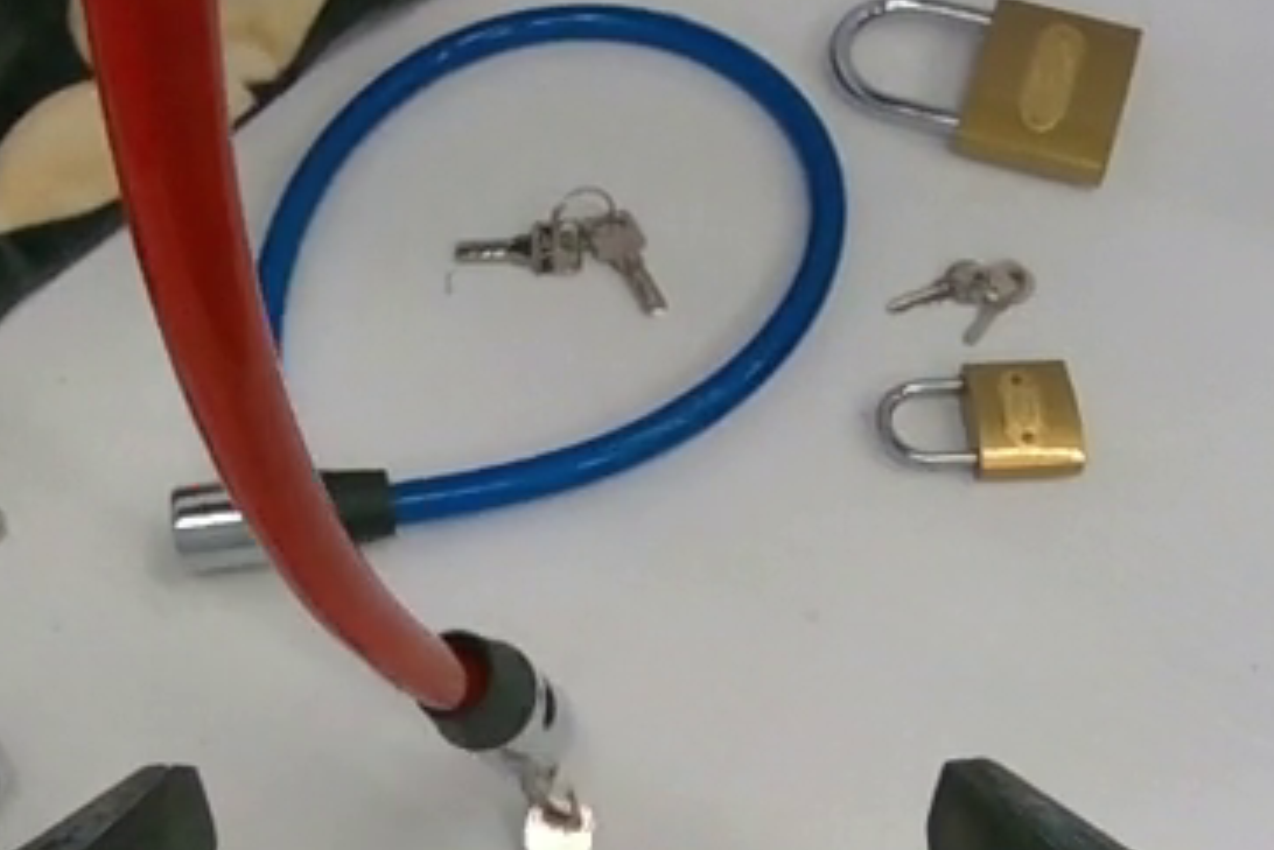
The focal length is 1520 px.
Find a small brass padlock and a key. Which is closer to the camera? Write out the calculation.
Small brass padlock: pixel (1013, 393), depth ≈ 44.5 cm
Key: pixel (558, 823), depth ≈ 39.6 cm
Compare the depths: 39.6 < 44.5
Closer: key
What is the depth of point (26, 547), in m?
0.438
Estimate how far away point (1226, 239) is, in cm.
48.3
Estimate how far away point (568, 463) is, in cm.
43.4
